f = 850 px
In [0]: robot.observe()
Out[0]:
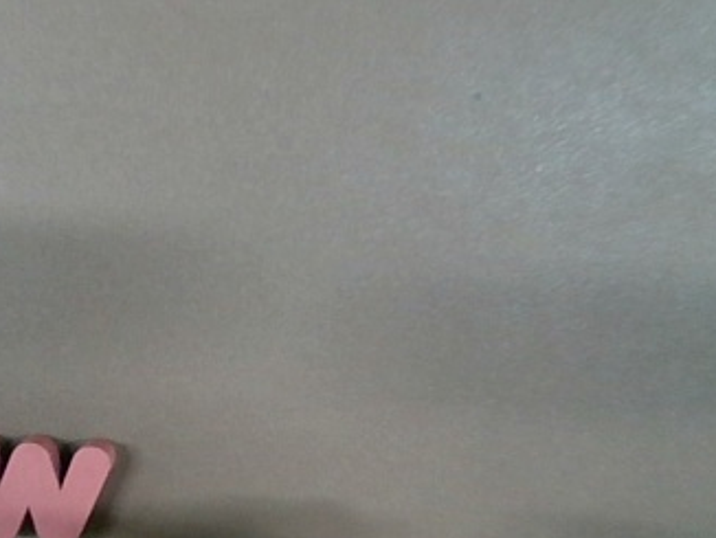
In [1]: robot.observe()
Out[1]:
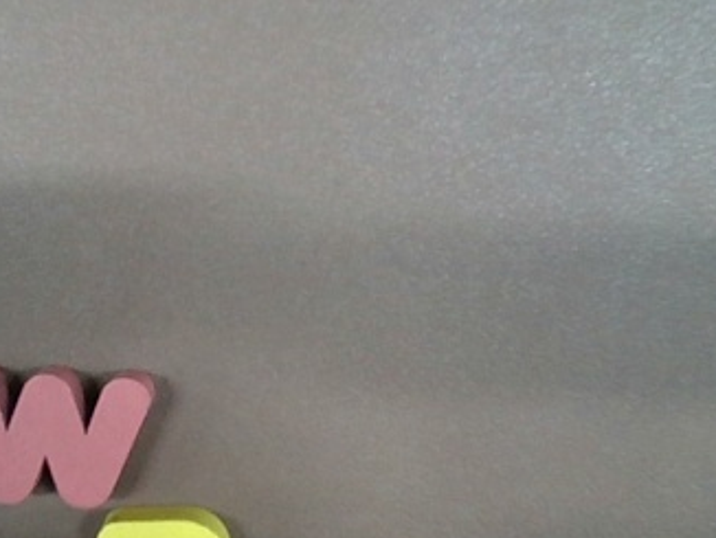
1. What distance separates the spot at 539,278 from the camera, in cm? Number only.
16
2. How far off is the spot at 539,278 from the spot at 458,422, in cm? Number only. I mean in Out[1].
3
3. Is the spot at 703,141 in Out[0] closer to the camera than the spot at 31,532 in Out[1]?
nope
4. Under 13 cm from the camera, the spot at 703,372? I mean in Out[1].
nope
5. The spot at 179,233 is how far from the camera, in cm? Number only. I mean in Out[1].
15
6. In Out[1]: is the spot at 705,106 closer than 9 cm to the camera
nope
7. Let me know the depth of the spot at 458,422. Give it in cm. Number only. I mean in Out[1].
16
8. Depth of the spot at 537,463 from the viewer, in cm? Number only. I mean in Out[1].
16
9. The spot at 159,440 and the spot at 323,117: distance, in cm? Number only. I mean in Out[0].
8
